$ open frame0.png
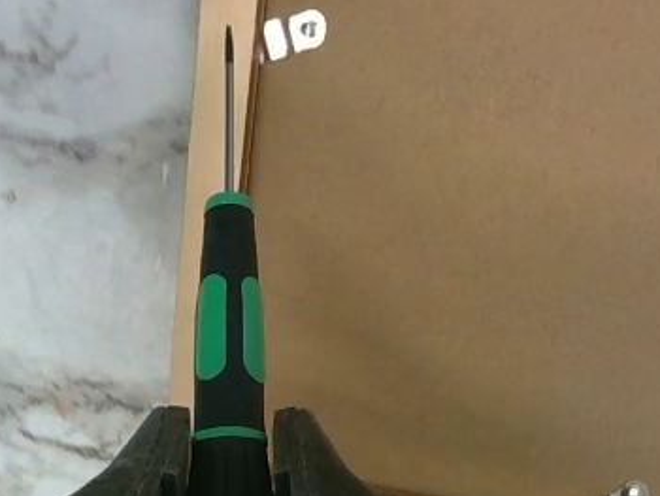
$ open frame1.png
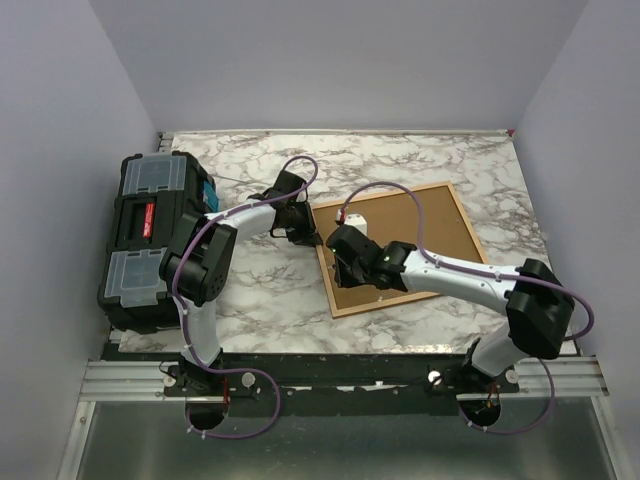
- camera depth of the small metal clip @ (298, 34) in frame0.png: 19 centimetres
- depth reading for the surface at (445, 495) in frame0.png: 21 centimetres
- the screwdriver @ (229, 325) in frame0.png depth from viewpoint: 13 centimetres
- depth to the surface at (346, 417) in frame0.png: 21 centimetres
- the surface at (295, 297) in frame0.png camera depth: 20 centimetres
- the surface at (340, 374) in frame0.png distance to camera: 21 centimetres
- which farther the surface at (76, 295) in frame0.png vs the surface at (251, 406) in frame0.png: the surface at (76, 295) in frame0.png
